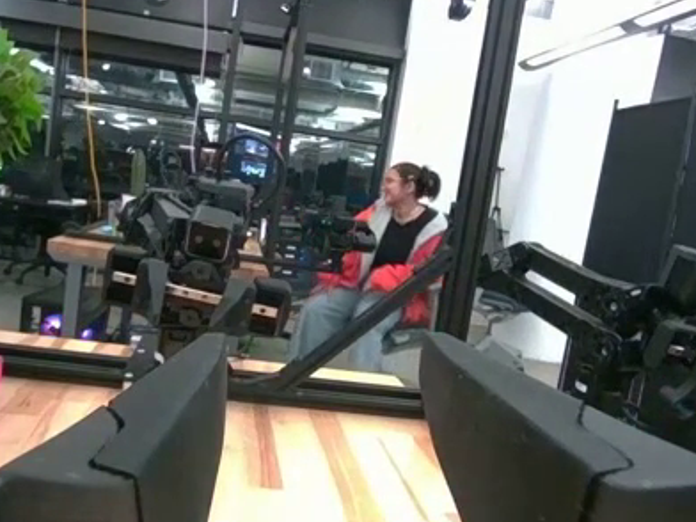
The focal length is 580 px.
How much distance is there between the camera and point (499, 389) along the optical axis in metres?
0.083

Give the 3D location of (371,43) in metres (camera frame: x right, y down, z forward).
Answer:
(0.169, -1.682, 4.502)

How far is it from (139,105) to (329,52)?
1.510 m

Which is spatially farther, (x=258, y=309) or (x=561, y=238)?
(x=561, y=238)

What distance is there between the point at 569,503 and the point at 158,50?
446.1 cm

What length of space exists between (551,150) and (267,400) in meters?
4.401

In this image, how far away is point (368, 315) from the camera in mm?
755

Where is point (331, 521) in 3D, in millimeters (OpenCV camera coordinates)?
(-16, 228, 504)

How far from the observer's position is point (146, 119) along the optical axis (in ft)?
13.333

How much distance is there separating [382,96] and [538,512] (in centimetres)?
467.7

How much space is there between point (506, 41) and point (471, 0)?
416.8cm

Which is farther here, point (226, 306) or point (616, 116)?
point (616, 116)

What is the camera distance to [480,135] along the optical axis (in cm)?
74.8

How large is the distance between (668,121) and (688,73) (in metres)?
3.416

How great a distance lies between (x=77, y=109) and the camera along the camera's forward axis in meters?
3.911

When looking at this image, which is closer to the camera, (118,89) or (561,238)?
(118,89)

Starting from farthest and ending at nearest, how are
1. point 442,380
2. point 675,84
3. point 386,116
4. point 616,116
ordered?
1. point 675,84
2. point 386,116
3. point 616,116
4. point 442,380

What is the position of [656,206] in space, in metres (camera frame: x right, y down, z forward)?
(1.301, -0.231, 2.629)

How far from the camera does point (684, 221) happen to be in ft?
8.223

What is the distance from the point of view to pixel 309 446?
2.118ft

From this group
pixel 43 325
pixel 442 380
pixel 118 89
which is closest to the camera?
pixel 442 380

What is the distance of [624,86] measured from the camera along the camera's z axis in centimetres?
478.5

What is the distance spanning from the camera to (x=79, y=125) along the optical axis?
392.2 centimetres
